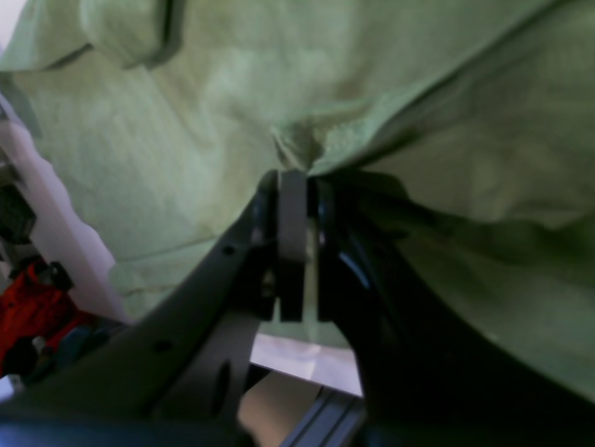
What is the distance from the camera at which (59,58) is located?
10.17 inches

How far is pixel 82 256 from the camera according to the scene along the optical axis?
600 millimetres

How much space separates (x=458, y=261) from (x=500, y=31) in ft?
0.219

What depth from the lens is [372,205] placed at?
117mm

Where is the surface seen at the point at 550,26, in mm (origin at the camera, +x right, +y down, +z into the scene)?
(61, -47, 81)

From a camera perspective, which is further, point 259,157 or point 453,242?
point 259,157

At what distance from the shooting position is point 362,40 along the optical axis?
0.110 metres

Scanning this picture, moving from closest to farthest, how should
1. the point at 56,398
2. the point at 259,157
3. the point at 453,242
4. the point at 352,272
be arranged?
1. the point at 56,398
2. the point at 352,272
3. the point at 453,242
4. the point at 259,157

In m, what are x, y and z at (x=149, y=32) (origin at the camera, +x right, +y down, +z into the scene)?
(-0.070, -0.091, 0.165)

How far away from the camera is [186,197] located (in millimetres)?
239

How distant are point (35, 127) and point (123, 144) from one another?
0.219 m

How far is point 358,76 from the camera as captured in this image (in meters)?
0.117

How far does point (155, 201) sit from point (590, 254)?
0.880ft

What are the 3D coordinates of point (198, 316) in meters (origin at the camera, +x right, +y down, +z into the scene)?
(-0.018, 0.017, 0.064)

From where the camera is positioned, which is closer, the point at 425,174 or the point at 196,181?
the point at 425,174

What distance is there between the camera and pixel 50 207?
58.8cm

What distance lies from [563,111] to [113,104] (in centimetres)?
26.9

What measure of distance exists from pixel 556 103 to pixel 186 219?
0.225 meters

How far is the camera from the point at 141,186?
284 mm

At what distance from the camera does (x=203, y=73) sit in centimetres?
17.1

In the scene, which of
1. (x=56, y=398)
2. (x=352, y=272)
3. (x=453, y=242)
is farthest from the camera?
(x=453, y=242)

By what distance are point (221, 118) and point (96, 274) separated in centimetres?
54.8

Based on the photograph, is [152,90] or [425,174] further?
[152,90]
